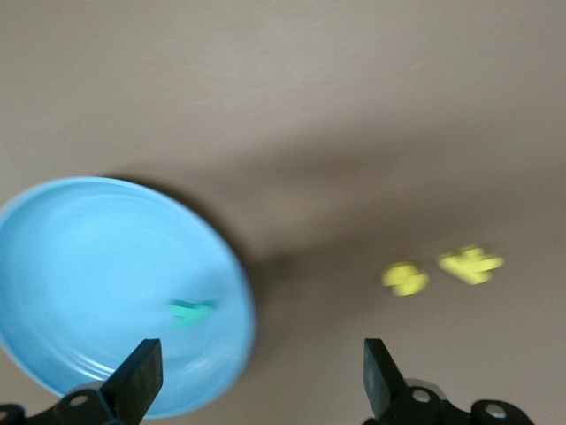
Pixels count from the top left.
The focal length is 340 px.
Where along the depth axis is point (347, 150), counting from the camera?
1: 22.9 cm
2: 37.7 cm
1
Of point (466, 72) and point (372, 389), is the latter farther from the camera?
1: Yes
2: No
2
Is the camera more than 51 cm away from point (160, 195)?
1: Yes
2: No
2
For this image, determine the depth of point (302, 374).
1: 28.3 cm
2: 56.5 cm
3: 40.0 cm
1
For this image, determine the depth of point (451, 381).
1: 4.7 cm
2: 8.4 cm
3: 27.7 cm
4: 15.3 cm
3
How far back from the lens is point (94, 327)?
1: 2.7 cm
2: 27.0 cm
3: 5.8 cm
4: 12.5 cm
2
